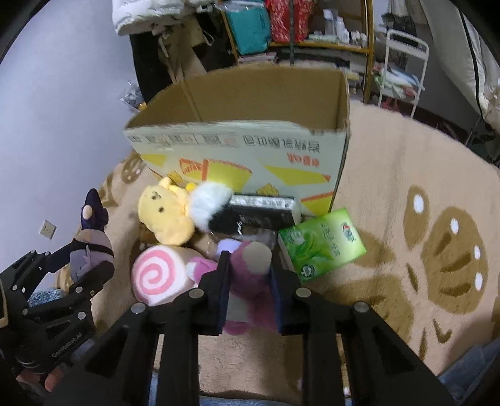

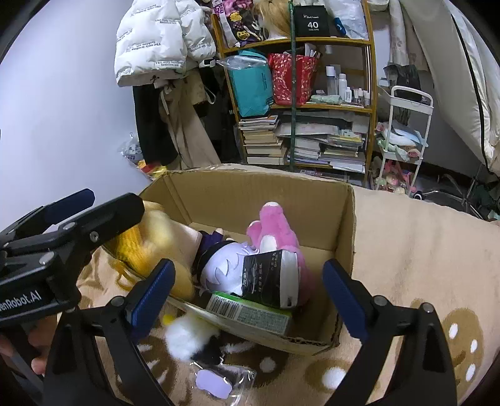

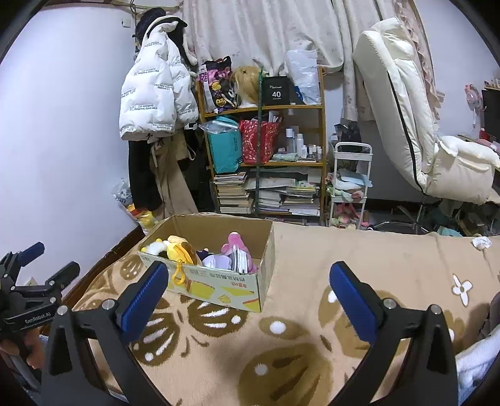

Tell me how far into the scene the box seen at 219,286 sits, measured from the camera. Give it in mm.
Roughly 291 mm.
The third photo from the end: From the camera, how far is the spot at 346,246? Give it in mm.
158 mm, roughly.
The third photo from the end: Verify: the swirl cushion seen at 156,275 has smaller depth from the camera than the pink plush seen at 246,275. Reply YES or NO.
NO
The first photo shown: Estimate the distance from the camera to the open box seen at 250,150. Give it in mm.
It's roughly 149 mm from the lens.
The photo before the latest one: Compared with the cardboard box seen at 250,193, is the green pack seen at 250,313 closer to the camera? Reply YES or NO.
YES
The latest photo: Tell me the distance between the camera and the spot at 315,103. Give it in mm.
Close to 858 mm.
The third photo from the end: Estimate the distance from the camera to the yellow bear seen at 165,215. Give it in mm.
About 195 mm.
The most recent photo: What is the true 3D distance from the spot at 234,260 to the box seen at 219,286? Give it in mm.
About 54 mm, straight-line.
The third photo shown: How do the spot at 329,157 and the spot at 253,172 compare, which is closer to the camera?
The spot at 329,157 is closer to the camera.
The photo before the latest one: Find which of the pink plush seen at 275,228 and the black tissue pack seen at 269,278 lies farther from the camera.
The pink plush, it's more distant.
